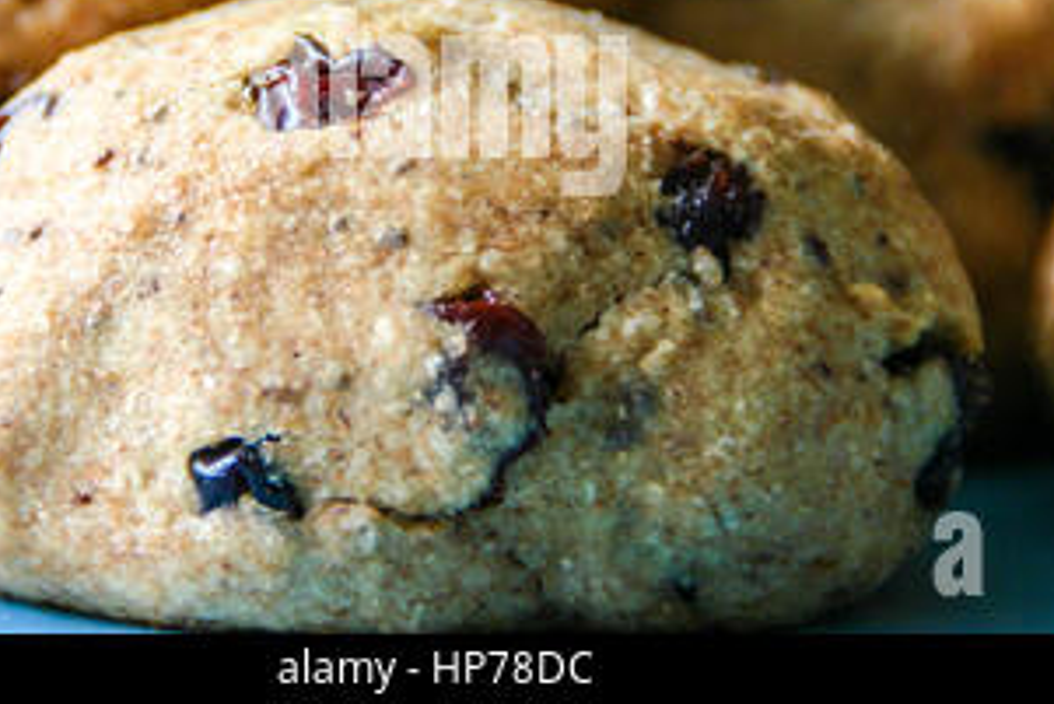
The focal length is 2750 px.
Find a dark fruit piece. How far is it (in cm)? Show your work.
Position in the image: (509, 348)
Opposite edges: (481, 288), (502, 495)
Apparent size = sqrt((502 - 481)**2 + (495 - 288)**2) = 208 px
True size ~ 1.2 cm
Depth = focal length * true size / apparent size = 2750 * 1.2 / 208 = 15.9 cm
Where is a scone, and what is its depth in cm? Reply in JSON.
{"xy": [418, 334], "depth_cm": 15.2}
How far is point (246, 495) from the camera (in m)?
0.153
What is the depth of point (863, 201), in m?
0.164
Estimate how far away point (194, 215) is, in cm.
15.8
